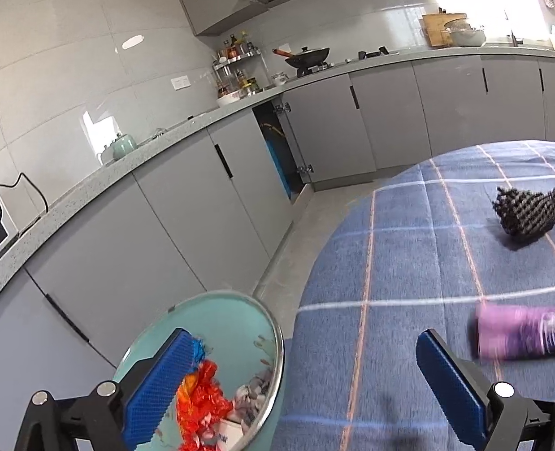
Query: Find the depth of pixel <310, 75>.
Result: I'd estimate 152.1 centimeters.
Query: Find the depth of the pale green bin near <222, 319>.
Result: I'd estimate 32.6 centimeters.
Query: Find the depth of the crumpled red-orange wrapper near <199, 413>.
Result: I'd estimate 26.7 centimeters.
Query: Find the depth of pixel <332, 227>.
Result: I'd estimate 150.1 centimeters.
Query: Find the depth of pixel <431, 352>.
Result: I'd estimate 8.7 centimeters.
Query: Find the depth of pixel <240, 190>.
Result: I'd estimate 116.0 centimeters.
